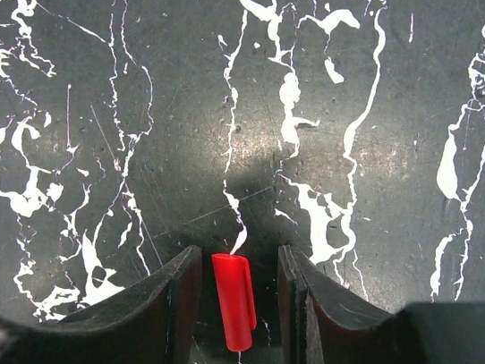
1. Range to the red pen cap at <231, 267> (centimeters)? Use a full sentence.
In this image, the depth of the red pen cap at <231, 267> is roughly 14 cm.
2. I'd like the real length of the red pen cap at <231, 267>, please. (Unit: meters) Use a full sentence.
The longest side of the red pen cap at <231, 267> is approximately 0.04 m.
